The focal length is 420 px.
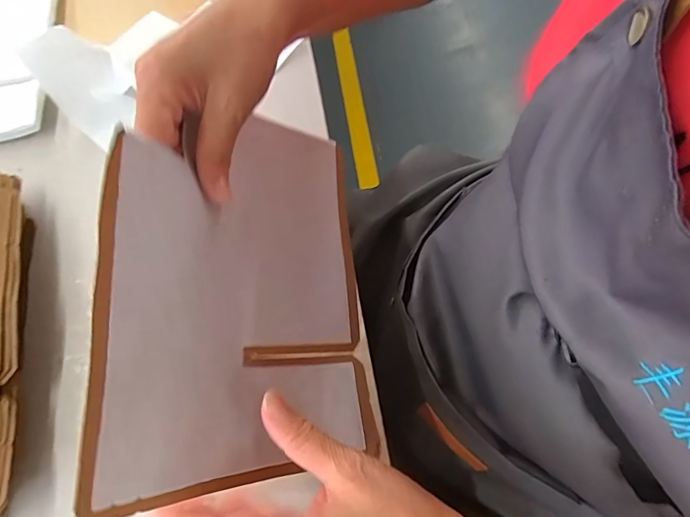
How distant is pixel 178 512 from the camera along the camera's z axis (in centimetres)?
21.0

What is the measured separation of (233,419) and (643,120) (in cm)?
25.0

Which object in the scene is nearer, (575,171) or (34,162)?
(575,171)

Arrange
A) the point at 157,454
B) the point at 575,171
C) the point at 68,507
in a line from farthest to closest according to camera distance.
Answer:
the point at 68,507, the point at 575,171, the point at 157,454

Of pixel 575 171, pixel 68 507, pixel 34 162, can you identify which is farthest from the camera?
pixel 34 162

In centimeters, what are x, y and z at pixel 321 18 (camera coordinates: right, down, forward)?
(-1.7, -16.2, 29.2)

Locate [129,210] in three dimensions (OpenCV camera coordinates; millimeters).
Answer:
(-112, -25, 210)

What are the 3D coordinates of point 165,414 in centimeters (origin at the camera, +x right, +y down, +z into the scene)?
(-9.4, 8.2, 21.1)

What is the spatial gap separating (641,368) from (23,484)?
38.9 centimetres

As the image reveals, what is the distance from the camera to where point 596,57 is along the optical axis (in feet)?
0.747

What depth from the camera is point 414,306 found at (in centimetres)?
36.9

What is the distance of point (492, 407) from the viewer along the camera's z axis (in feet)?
1.079

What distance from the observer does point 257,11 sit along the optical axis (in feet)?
0.808

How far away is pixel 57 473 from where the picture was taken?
0.286 metres

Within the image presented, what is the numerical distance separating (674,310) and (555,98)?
12.5 centimetres

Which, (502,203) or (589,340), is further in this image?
(502,203)

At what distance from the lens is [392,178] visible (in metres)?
0.544

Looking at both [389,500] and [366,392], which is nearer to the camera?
[389,500]

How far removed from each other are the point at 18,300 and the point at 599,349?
38.4cm

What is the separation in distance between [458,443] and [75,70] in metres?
0.491

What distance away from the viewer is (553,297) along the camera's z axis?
23.7cm

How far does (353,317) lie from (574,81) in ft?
0.659

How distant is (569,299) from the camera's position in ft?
0.759
